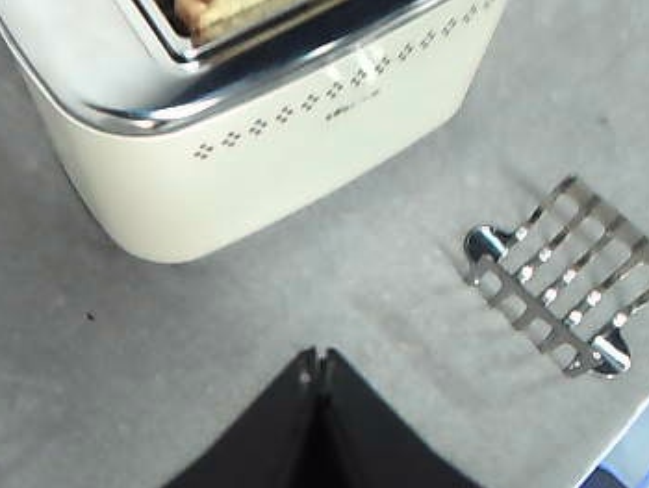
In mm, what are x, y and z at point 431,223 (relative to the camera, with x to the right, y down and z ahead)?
(66, -13, 519)

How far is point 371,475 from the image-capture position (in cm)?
9.2

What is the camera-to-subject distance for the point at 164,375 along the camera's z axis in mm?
469

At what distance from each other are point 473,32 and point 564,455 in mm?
237

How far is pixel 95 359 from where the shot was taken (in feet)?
1.54

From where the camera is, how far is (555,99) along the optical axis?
0.56 meters

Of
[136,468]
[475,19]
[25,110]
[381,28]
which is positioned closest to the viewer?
[381,28]

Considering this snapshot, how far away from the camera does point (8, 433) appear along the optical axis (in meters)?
0.45

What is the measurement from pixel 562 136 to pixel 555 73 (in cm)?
4.9

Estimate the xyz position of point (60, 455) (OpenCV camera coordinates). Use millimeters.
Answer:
(-139, 111, 450)

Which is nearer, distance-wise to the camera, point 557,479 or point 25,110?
point 557,479

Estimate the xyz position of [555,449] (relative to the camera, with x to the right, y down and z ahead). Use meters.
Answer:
(0.128, 0.114, 0.475)

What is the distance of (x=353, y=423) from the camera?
10.5 cm

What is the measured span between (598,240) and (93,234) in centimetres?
30.5

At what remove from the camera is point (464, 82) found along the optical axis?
1.603 ft

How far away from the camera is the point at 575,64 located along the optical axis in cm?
57.2

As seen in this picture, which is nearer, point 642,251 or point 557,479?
point 557,479

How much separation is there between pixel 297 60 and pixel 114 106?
76 mm

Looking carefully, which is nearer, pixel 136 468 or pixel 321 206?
pixel 136 468

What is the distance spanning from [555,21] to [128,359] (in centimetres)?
36.5

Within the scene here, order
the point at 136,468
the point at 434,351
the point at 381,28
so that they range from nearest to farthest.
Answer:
the point at 381,28 → the point at 136,468 → the point at 434,351

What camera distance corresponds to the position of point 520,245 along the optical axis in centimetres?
51.8

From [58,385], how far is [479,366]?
235 mm
